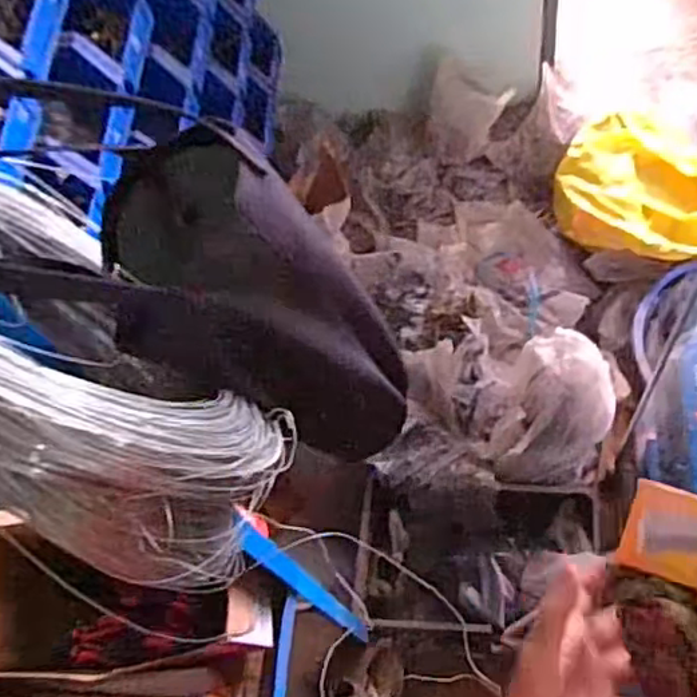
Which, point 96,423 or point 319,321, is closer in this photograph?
point 96,423

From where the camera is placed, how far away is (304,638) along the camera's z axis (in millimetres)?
1245

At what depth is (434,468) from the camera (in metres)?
1.396

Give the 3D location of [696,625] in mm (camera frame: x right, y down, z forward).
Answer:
(203, 161, 395)

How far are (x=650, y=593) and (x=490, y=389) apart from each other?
0.967 meters

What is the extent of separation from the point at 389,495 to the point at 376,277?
470 mm

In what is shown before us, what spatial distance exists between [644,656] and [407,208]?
63.05 inches

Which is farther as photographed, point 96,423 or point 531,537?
point 531,537

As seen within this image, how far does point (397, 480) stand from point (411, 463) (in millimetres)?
41

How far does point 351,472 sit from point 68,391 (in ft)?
3.667

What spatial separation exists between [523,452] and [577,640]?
92.7 cm

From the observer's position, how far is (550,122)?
1.813 m

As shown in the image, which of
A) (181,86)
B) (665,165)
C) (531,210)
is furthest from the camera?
(531,210)

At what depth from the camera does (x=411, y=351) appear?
154.7cm

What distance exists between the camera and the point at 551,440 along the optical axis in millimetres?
1362

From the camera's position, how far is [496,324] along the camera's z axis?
4.932ft

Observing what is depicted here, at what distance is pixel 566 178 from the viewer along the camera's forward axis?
166.1cm

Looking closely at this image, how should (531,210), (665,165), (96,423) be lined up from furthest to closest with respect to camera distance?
(531,210) > (665,165) > (96,423)

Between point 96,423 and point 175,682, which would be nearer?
point 96,423

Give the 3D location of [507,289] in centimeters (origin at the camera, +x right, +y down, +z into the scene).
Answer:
(35.2, -12.4, 165.0)

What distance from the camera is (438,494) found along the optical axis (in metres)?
1.389

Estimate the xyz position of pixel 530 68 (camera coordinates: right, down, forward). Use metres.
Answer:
(0.431, -0.630, 1.819)

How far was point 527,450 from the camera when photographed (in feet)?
4.450
